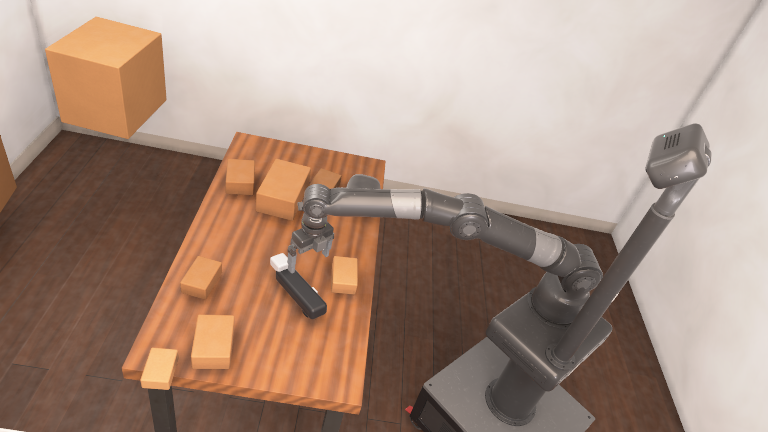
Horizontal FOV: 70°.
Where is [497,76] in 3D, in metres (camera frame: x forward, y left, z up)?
(2.829, -0.585, 0.718)

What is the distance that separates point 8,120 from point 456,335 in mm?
2442

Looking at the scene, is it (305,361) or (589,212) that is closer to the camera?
(305,361)

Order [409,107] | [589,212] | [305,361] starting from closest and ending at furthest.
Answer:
[305,361] < [409,107] < [589,212]

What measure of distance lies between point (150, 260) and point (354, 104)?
4.293ft

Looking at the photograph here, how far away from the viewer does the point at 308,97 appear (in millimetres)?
2973

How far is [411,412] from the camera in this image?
2.196 m

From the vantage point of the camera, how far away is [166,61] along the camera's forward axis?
9.459ft

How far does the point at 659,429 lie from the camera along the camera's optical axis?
2.470m

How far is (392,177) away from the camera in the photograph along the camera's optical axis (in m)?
3.293

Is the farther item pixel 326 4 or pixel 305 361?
pixel 326 4

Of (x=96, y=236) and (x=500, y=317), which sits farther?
(x=96, y=236)

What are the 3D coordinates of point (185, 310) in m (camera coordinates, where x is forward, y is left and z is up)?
(1.604, 0.580, -0.276)

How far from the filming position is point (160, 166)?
3.134 m

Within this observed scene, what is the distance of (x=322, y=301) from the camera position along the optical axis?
64.27 inches

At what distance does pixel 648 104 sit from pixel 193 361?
256.2cm

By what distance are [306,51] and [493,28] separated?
3.081ft

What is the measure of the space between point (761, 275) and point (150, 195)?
289.1 centimetres

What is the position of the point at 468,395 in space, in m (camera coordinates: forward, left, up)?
(2.063, -0.317, -0.674)

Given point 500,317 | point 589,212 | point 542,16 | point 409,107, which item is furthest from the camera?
point 589,212

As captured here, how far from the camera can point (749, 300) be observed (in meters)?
2.254

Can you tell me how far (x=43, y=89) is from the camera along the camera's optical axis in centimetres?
296.5

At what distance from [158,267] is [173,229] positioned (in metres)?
0.263
